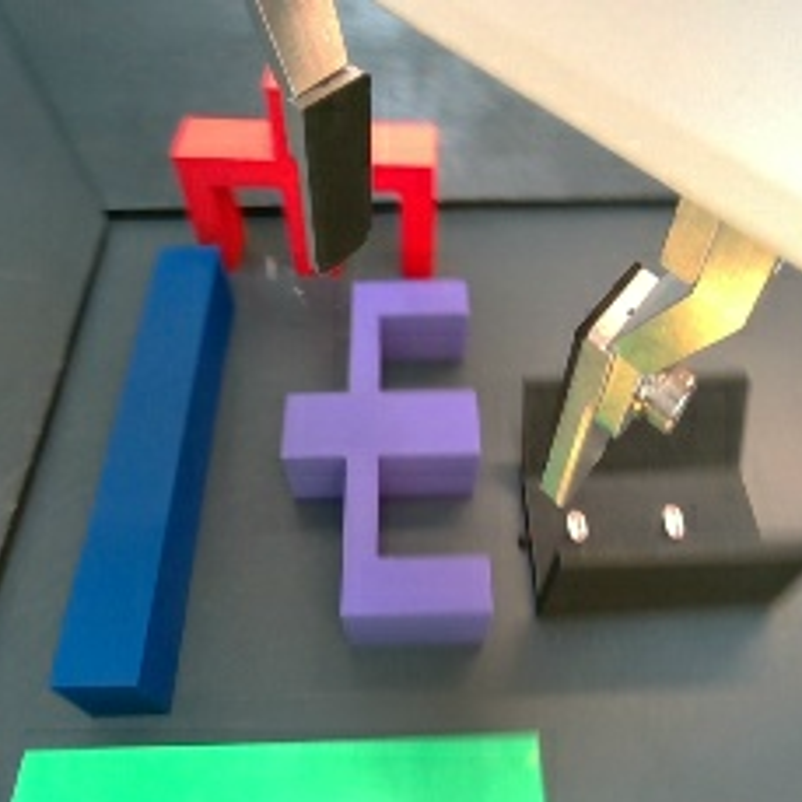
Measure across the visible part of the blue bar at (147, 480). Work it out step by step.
Real span ≈ 4.8 cm
Edge pixels: (102, 473), (202, 489)
Span in pixels = √((202 - 102)² + (489 - 473)²) = 101 px
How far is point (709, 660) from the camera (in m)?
0.262
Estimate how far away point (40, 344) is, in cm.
32.6
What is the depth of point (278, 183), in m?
0.328
